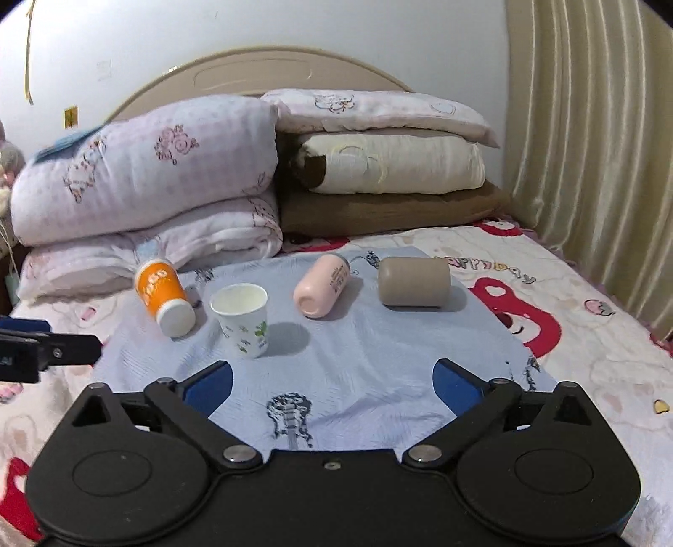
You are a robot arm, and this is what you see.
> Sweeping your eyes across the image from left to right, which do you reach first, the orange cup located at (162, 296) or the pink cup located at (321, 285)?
The orange cup.
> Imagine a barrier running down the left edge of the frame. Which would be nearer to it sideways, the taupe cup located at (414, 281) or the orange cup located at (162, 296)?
The orange cup.
